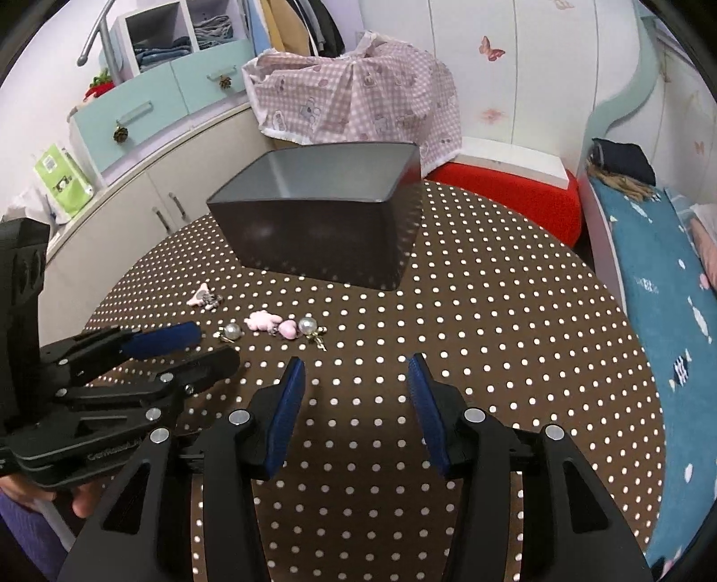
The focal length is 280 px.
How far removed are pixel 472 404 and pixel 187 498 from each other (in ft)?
0.430

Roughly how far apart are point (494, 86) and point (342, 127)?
0.894 meters

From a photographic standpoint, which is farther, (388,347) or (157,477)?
(388,347)

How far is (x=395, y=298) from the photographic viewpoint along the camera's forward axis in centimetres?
17.9

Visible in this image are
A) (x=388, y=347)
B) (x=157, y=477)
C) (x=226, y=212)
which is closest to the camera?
(x=157, y=477)

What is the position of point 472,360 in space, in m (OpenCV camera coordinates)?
(0.067, 0.034, 0.142)

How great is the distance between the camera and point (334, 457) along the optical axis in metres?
0.122

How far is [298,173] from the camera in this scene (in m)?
0.176

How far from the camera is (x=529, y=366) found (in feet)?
0.430

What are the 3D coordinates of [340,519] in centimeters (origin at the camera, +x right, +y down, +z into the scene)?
(-0.6, 10.4, 10.0)

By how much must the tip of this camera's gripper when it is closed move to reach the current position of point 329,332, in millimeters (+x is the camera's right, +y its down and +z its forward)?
(-16, -16, 42)

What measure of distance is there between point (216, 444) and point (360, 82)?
2.725ft

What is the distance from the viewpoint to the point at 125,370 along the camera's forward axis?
177mm

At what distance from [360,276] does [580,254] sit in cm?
144.6

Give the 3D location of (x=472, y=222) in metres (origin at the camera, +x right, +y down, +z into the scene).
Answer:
(0.102, -0.065, 0.216)

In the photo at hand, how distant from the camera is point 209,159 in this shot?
75.4 cm

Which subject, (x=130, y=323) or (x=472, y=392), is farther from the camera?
(x=130, y=323)

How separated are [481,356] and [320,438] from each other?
98 mm

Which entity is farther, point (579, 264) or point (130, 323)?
point (130, 323)

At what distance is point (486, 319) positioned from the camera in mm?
156

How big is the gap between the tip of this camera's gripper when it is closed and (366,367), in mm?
23

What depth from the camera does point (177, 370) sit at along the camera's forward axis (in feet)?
0.380

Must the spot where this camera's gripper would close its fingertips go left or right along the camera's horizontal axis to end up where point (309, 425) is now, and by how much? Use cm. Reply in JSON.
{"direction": "left", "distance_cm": 2.4}

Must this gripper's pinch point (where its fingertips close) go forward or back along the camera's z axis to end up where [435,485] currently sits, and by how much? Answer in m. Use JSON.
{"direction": "back", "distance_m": 0.025}

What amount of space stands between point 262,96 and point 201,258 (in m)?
0.859

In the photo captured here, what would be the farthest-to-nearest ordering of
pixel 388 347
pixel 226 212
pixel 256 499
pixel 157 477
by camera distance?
pixel 226 212 > pixel 388 347 > pixel 256 499 > pixel 157 477

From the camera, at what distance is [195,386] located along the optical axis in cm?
11.7
